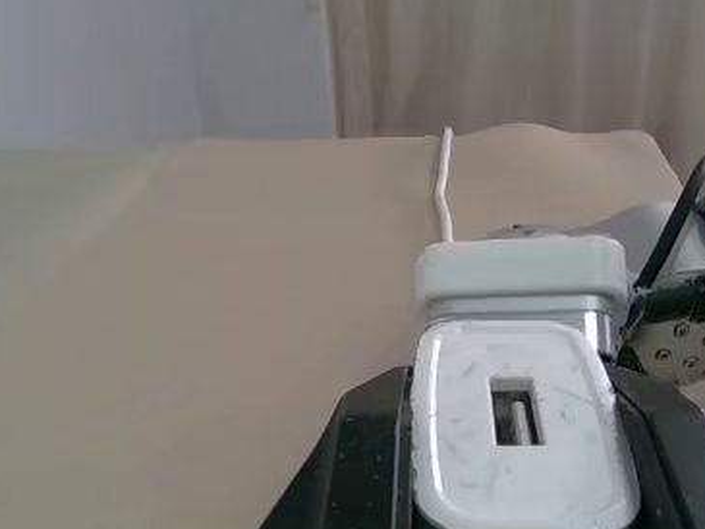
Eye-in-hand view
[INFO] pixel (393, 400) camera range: 8.2 cm
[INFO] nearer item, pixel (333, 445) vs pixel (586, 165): pixel (333, 445)
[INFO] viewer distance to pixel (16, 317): 43.9 cm
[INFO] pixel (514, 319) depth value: 11.7 cm
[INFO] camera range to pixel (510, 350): 8.9 cm
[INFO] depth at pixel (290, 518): 6.6 cm
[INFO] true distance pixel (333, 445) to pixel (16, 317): 40.8 cm
